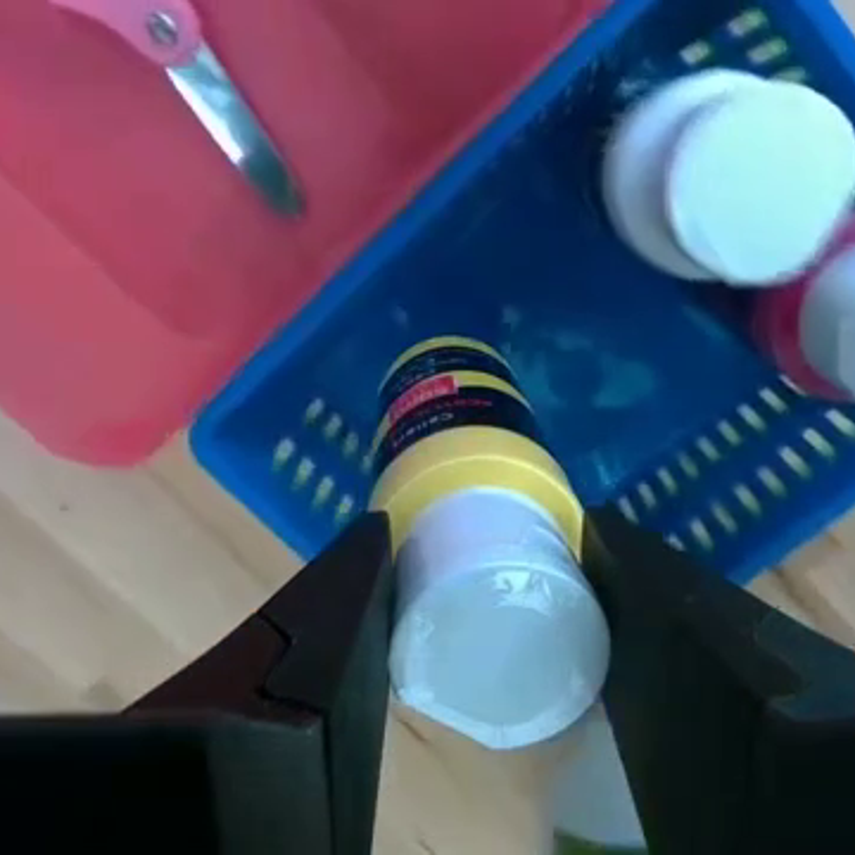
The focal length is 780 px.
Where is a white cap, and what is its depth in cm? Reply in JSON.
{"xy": [499, 632], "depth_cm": 9.1}
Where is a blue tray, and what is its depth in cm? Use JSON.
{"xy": [727, 459], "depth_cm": 20.2}
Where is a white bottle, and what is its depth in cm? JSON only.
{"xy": [732, 155], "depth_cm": 10.5}
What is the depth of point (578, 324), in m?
0.218
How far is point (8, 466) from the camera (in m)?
0.250
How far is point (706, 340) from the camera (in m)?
0.216
